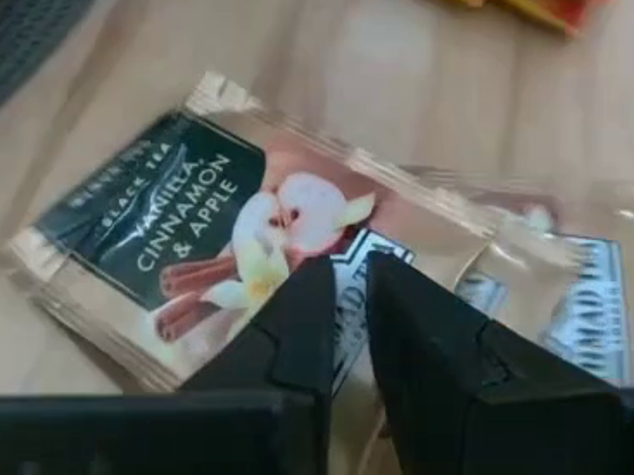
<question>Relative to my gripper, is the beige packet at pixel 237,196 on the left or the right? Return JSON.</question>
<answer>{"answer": "left"}</answer>
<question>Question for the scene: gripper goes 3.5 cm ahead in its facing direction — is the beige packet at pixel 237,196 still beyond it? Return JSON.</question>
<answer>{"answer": false}</answer>
